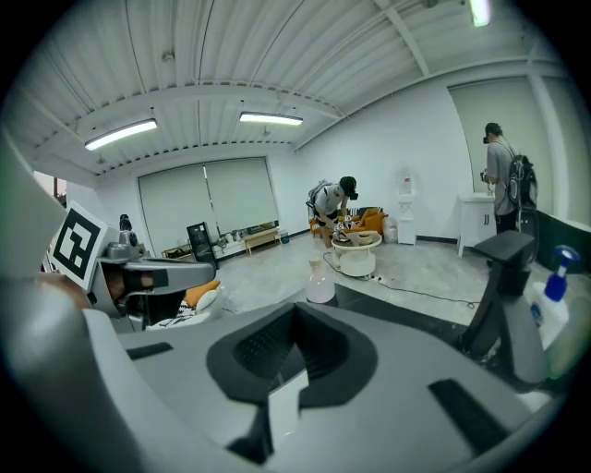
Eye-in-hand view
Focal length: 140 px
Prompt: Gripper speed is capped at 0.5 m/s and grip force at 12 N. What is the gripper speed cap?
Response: 0.5 m/s

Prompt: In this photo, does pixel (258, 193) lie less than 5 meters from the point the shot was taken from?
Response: yes

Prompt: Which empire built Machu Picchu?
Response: The Inca Empire

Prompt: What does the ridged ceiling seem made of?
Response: Corrugated metal sheets

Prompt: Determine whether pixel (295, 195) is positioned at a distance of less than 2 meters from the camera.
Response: no

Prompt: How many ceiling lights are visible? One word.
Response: Three

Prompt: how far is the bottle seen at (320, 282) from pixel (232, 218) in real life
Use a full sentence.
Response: The real-world distance between pixel (232, 218) and the bottle seen at (320, 282) is approximately 3.51 meters.

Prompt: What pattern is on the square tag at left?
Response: It has a blocky black-and-white marker pattern.

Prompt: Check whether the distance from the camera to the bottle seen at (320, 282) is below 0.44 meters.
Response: yes

